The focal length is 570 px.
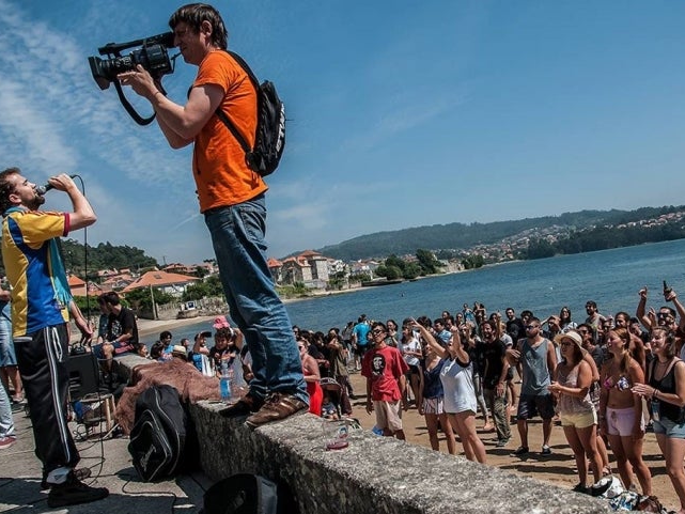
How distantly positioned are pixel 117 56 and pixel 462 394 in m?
6.39

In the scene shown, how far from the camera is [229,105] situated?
2.72 meters

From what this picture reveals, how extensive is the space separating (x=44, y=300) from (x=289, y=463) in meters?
1.84

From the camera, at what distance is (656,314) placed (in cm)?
1251

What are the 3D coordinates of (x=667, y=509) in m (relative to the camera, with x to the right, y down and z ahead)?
(3.33, 2.58, 5.88)

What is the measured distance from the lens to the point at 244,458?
2.82 meters

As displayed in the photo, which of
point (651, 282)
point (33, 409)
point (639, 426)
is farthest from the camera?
point (651, 282)

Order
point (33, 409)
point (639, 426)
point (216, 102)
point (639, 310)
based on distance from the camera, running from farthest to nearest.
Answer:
1. point (639, 310)
2. point (639, 426)
3. point (33, 409)
4. point (216, 102)

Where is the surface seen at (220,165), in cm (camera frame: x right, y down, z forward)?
(-58, -44, 269)

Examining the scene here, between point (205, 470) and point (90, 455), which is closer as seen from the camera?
point (205, 470)

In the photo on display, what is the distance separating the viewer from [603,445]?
7.09 m

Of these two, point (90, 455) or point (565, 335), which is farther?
point (565, 335)

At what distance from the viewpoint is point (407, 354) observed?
40.9 ft

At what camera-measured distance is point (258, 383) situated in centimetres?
295

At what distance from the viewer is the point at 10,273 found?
319 centimetres

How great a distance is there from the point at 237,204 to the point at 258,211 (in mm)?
124

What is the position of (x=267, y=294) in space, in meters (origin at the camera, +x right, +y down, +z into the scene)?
(-0.37, 0.18, 2.79)

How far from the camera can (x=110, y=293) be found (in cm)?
866

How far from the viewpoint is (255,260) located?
276 centimetres

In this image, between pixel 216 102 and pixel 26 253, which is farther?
pixel 26 253

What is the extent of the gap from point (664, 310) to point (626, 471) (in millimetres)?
5946

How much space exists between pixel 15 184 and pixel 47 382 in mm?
1193

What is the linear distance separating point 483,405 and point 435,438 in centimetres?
287
